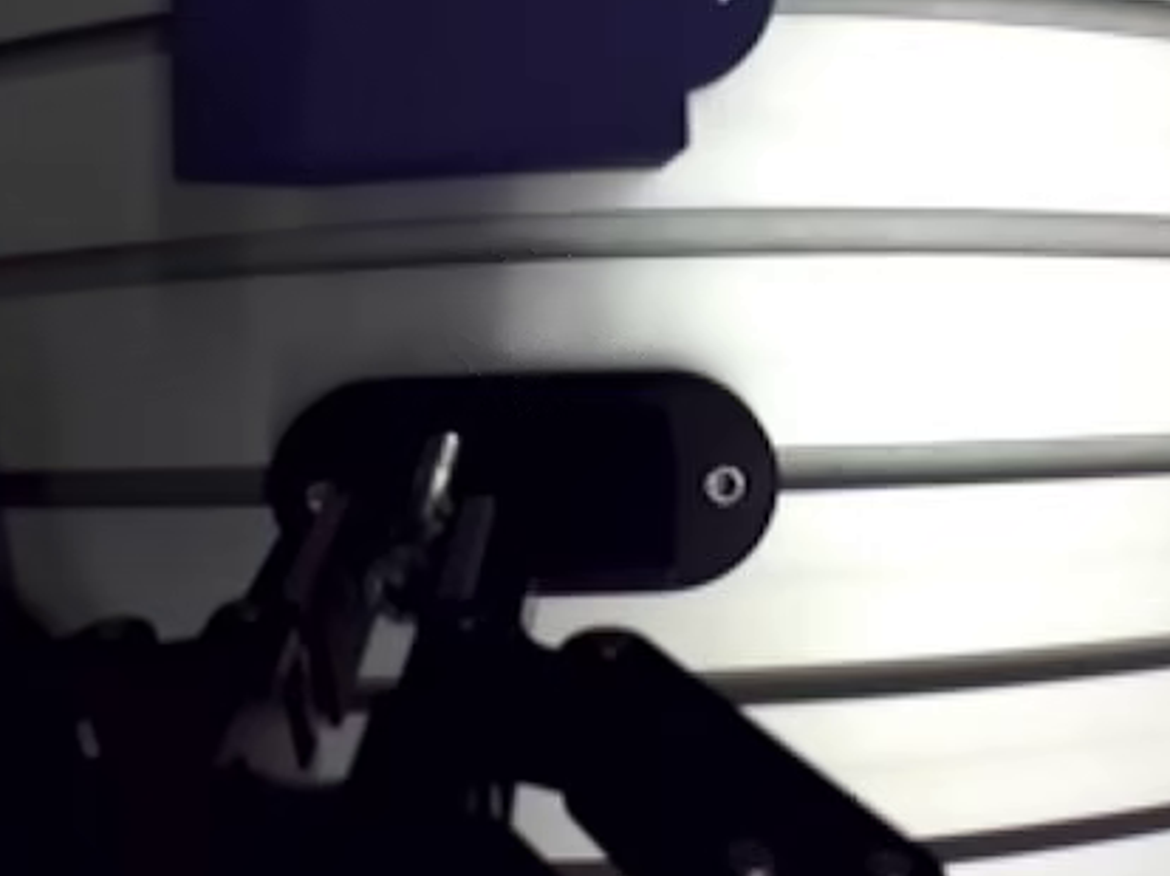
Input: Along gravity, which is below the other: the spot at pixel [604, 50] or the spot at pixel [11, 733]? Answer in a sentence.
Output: The spot at pixel [604, 50] is lower.
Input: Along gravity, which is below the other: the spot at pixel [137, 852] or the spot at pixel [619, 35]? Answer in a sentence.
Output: The spot at pixel [619, 35] is lower.
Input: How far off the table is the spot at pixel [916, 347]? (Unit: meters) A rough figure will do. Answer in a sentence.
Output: Its height is 0.00 meters.
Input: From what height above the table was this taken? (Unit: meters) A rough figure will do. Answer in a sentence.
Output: It's 0.22 meters up.
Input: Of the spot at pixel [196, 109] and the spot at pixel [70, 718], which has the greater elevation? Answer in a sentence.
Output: It's the spot at pixel [70, 718].
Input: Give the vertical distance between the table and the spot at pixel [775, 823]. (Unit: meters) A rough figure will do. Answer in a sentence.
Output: Its height is 0.13 meters.
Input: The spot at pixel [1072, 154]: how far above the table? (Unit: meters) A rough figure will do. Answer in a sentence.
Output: Its height is 0.00 meters.
